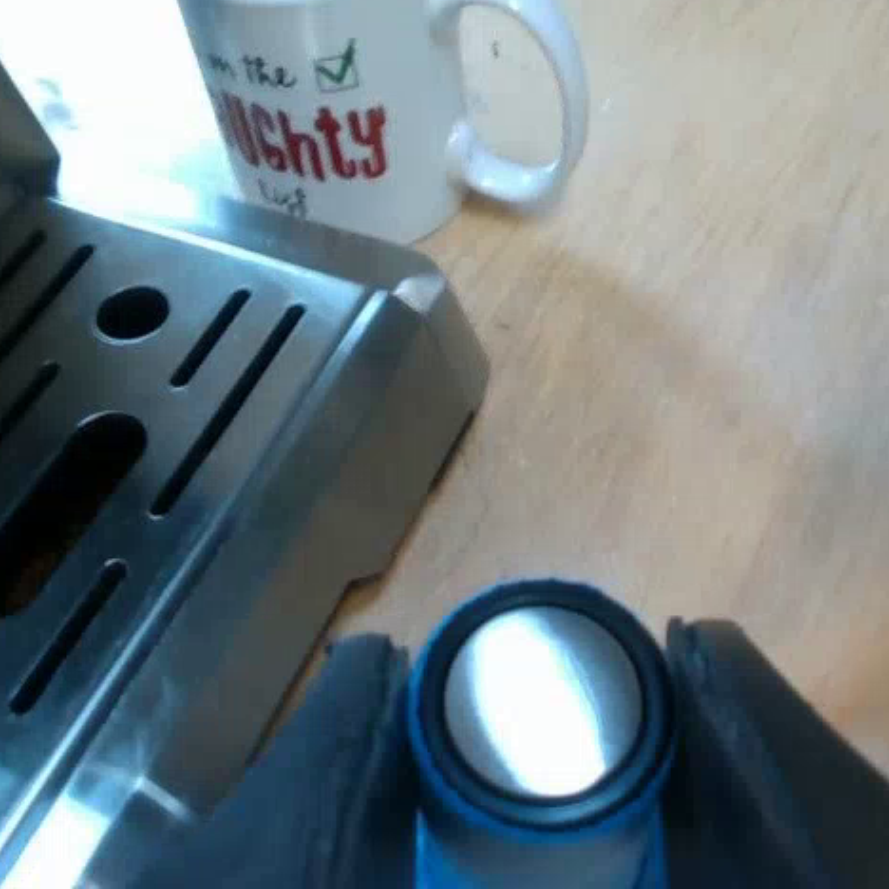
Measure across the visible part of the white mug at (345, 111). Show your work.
Physical size ≈ 11.3 cm
Endpoints: (213, 111), (587, 111)
Apparent size = 587 − 213 = 374 px
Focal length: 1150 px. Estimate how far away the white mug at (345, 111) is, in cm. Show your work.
Distance = focal length × physical size ÷ apparent size = 1150 × 11.3 ÷ 374 = 34.7 cm
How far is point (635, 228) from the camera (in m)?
0.38
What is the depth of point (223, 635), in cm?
24.0
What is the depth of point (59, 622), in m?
0.24
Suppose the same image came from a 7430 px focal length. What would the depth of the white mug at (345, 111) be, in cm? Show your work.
Distance = focal length × physical size ÷ apparent size = 7430 × 11.3 ÷ 374 = 224.5 cm
